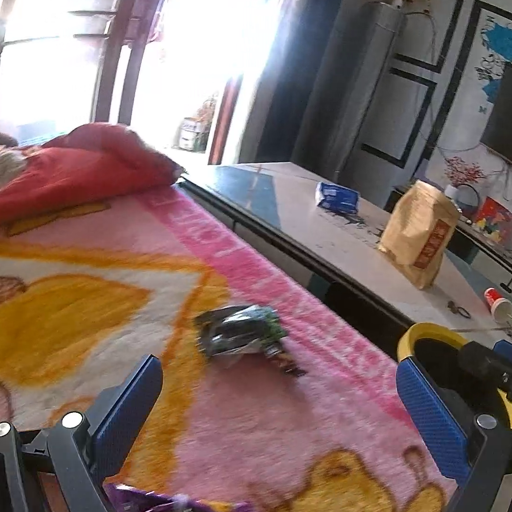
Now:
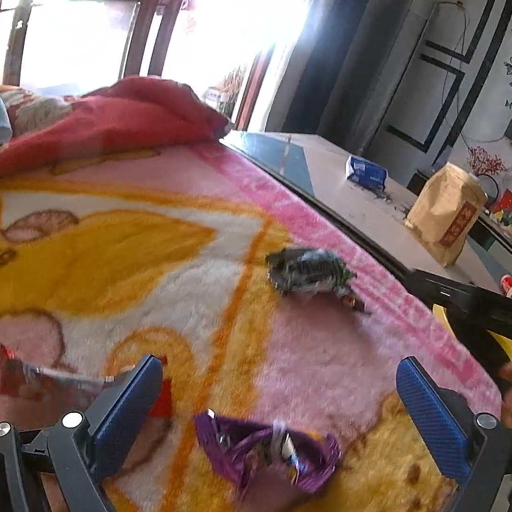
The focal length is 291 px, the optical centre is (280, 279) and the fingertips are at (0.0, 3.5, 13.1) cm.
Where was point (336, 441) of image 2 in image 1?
[252, 510]
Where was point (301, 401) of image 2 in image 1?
[220, 470]
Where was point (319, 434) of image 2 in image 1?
[228, 505]
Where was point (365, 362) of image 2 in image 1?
[297, 425]
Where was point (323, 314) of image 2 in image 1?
[252, 377]
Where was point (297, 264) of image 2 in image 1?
[223, 326]
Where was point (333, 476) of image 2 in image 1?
out of view
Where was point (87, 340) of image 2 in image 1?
[29, 408]
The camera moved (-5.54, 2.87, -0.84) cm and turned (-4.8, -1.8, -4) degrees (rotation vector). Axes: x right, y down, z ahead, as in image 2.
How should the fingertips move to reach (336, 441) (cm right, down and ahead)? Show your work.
In image 1: (252, 510)
Lens distortion: too large to triangulate
Depth ~ 15.5 cm
Right of the camera ~ 3.4 cm
Down from the camera ~ 9.9 cm
From the fingertips = (right, down, depth) - fingertips = (3.4, 9.9, 15.5) - (0.0, 3.5, 13.1) = (3.4, 6.4, 2.4) cm
Between the fingers? no
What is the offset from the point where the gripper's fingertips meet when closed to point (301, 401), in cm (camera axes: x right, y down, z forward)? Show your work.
In image 1: (220, 470)
Lens distortion: too large to triangulate
Depth ~ 17.6 cm
Right of the camera ~ 1.3 cm
Down from the camera ~ 7.9 cm
From the fingertips = (right, down, depth) - fingertips = (1.3, 7.9, 17.6) - (0.0, 3.5, 13.1) = (1.3, 4.4, 4.5) cm
Between the fingers? no
